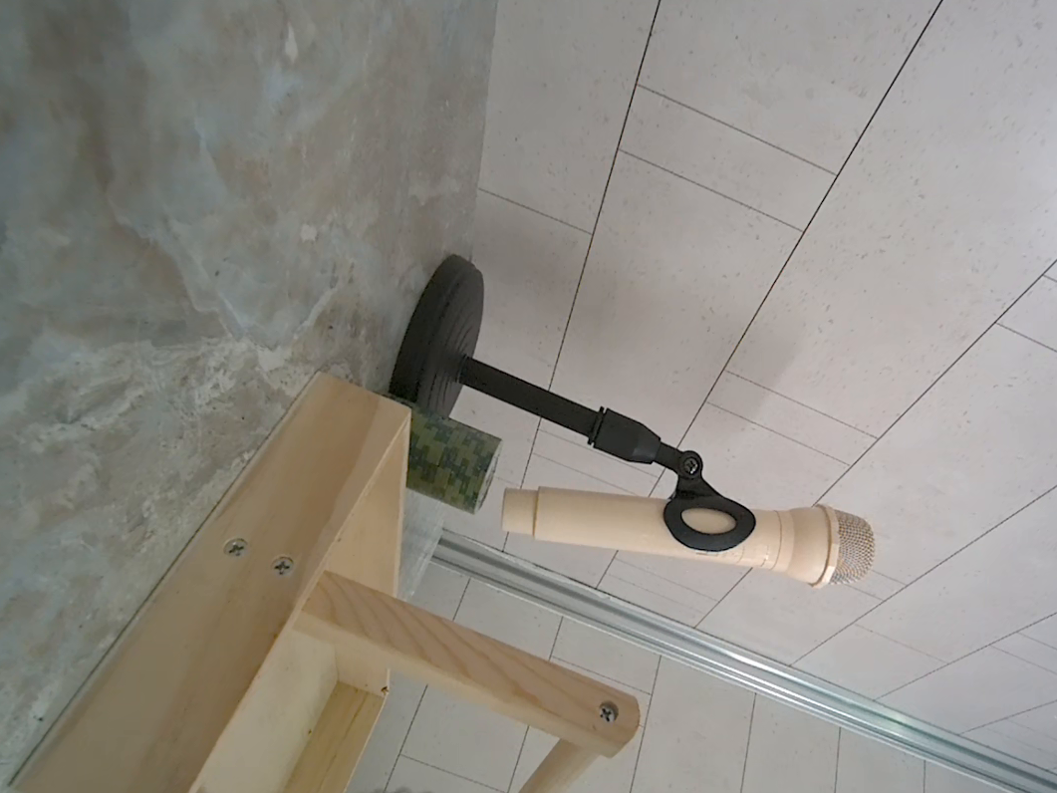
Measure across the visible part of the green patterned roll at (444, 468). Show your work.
Real size ≈ 3.6 cm
Opposite edges: (434, 498), (460, 423)
Size in pixels = √((460 − 434)² + (498 − 423)²) = 79 px
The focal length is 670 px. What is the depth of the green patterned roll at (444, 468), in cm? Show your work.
Depth = focal length × real size ÷ size in pixels = 670 × 3.6 ÷ 79 = 30.5 cm
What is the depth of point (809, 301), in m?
0.440
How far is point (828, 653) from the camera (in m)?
0.785
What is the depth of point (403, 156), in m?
0.253
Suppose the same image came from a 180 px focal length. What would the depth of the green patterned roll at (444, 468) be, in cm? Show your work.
Depth = focal length × real size ÷ size in pixels = 180 × 3.6 ÷ 79 = 8.2 cm
